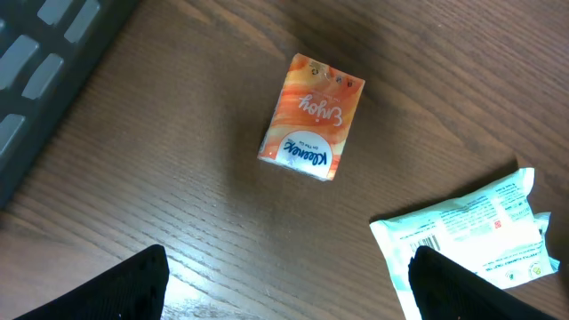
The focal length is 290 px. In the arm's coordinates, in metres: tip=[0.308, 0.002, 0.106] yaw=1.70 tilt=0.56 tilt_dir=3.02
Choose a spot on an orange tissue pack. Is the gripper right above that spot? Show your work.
Orange tissue pack: at (303, 143)
Where the gripper would land: (259, 219)
Offset right in the picture ≈ 0.025 m
Offset up in the picture ≈ 0.053 m
Picture right, in the arm's axes = (cos(yaw), sin(yaw)) = (cos(1.70), sin(1.70)) = (-0.129, 0.992)
Picture up, in the arm's axes = (-sin(yaw), cos(yaw)) = (-0.992, -0.129)
Move = offset right × picture right + offset up × picture up = 0.025 × (-0.129, 0.992) + 0.053 × (-0.992, -0.129) = (-0.056, 0.018) m
New position = tip + move = (0.308, 0.002) + (-0.056, 0.018) = (0.252, 0.020) m
Length of the move = √((-0.056)² + 0.018²) = 0.059 m
Lined up (within 0.02 m)? 0.059 ≥ 0.02, so no
